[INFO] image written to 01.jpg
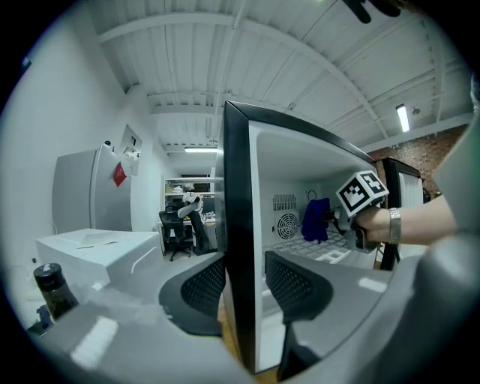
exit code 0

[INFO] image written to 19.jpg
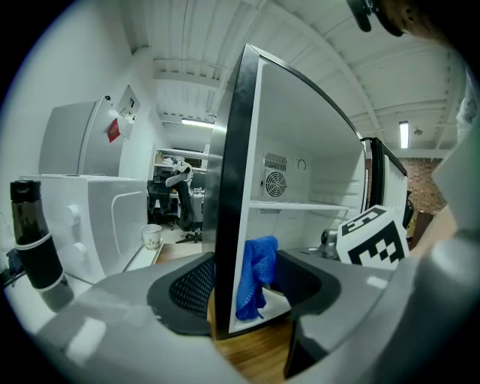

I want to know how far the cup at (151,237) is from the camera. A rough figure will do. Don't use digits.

Thirty-two centimetres.

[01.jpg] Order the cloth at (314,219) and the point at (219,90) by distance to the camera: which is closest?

The cloth at (314,219).

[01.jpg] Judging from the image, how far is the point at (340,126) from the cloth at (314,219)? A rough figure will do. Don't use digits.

Three hundred forty-nine centimetres.

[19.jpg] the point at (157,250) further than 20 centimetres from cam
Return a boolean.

True

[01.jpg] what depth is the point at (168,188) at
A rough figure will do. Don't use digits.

Two hundred ninety-six centimetres.

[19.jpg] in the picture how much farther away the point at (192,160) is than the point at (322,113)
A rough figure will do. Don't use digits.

Three hundred six centimetres.

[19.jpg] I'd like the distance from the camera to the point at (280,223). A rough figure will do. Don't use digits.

Forty centimetres.

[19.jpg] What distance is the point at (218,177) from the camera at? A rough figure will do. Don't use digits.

Ten centimetres.

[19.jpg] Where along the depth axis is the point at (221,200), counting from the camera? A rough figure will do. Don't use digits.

Nine centimetres.

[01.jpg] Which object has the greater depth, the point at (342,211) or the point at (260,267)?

The point at (342,211).

